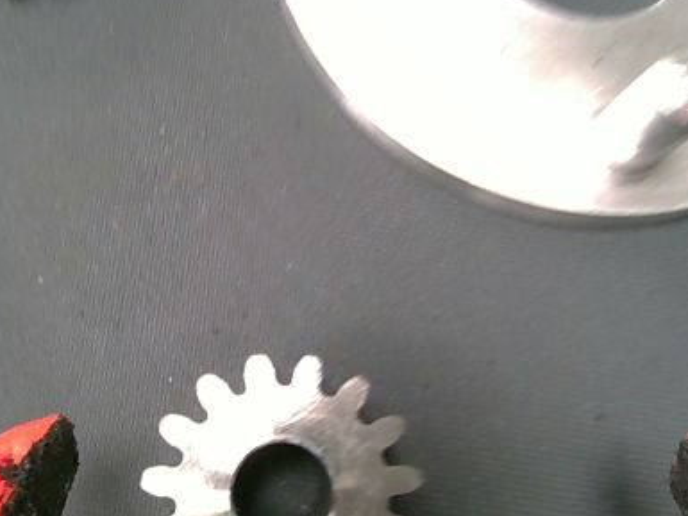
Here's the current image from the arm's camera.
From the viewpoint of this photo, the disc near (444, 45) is 14 centimeters away.
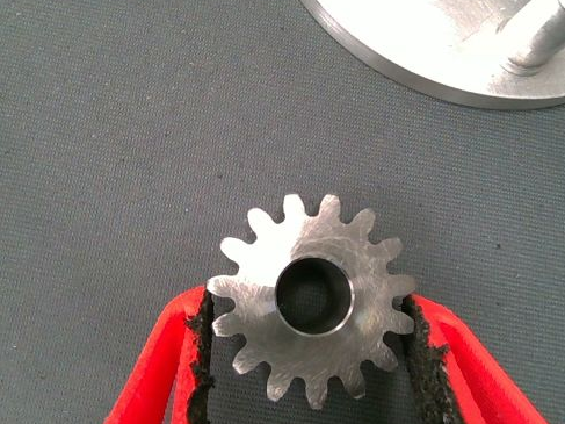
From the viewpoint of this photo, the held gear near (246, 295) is 9 centimeters away.
